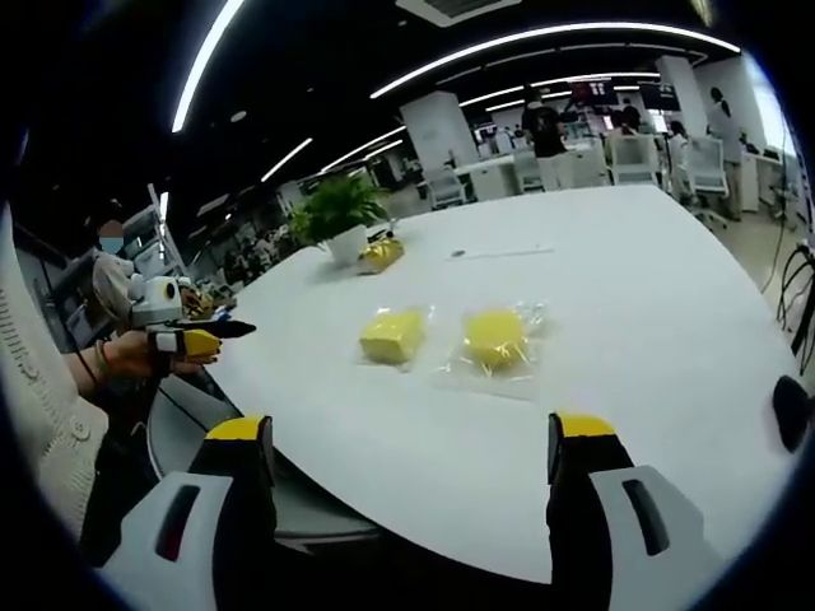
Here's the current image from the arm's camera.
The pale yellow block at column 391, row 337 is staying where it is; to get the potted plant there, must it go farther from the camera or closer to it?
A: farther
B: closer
B
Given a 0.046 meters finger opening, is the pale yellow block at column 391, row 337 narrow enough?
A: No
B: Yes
A
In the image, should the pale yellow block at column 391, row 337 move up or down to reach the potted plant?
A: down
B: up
B
